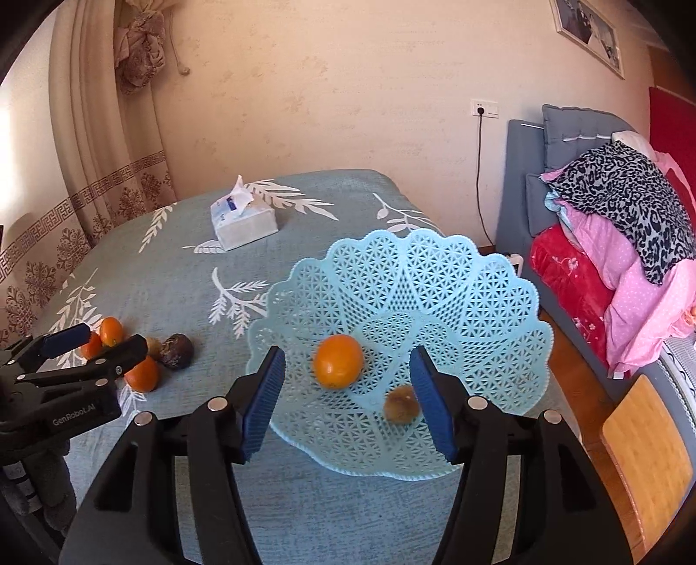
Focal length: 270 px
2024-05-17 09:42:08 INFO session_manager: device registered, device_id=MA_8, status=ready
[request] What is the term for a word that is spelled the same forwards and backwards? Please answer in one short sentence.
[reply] Such a word is called a palindrome.
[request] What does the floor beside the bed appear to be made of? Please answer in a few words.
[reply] Wood or a wood-like laminate.
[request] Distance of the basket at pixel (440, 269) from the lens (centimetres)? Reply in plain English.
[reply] 24.3 cm or so.
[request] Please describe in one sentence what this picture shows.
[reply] Two black gripper arms reach over a cloth-covered table towards a light blue openwork basket holding an orange fruit and a brown one, with a bed piled with fabrics in the background.
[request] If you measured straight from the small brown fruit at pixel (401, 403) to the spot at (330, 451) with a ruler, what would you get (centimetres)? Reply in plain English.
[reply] Close to 5.6 cm.
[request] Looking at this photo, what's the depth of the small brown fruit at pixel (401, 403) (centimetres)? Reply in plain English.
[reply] Looks like 15.8 cm.
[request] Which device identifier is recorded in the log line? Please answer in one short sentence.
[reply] The recorded device identifier is MA_8.
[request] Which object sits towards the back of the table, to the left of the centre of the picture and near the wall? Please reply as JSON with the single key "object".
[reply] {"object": "tissue box"}
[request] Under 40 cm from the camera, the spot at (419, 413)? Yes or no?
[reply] Yes.
